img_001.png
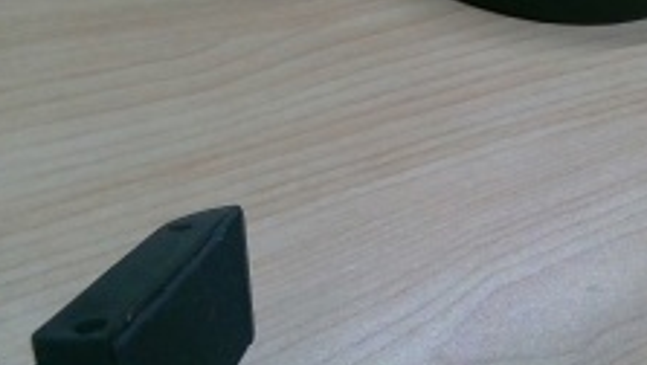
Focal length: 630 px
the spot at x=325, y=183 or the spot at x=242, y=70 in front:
The spot at x=325, y=183.
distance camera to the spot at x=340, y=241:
15.9 cm.
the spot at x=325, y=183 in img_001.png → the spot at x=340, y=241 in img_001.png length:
2.0 cm.
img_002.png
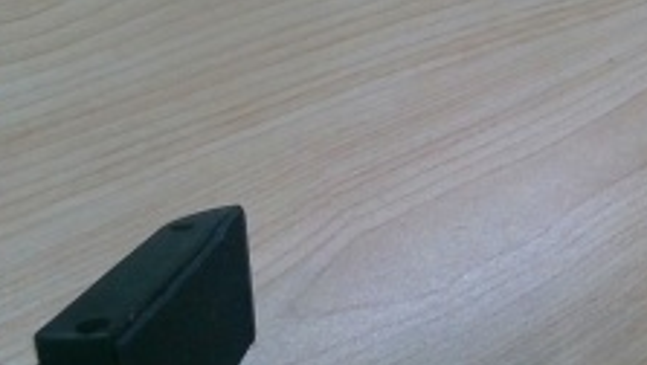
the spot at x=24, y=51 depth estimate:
19.4 cm.
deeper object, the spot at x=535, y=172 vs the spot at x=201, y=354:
The spot at x=535, y=172.
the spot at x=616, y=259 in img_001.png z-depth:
15.2 cm.
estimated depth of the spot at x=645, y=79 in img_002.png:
18.2 cm.
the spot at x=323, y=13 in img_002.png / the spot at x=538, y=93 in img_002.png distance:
7.3 cm.
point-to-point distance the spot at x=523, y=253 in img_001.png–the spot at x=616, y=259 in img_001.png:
2.5 cm.
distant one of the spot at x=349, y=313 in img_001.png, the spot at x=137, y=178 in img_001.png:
The spot at x=137, y=178 in img_001.png.
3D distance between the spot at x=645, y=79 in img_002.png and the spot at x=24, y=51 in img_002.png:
18.1 cm.
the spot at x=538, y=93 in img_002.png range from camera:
17.8 cm.
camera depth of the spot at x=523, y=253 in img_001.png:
15.5 cm.
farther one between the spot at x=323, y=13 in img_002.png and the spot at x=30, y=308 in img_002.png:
The spot at x=323, y=13 in img_002.png.
